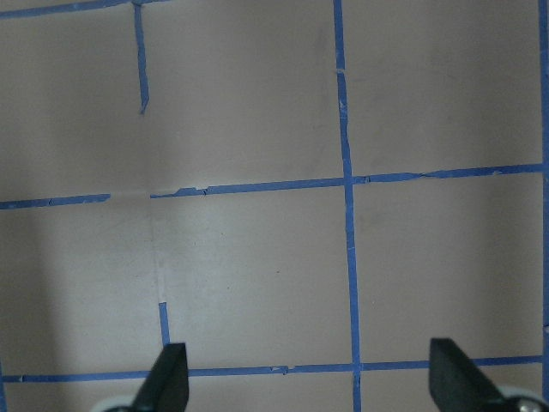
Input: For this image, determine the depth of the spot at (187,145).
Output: 49.9 cm
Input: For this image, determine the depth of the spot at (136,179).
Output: 50.7 cm
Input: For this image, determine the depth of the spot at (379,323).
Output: 50.7 cm
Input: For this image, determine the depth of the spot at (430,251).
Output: 49.5 cm
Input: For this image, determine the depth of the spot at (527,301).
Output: 49.4 cm
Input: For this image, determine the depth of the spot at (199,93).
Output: 49.2 cm
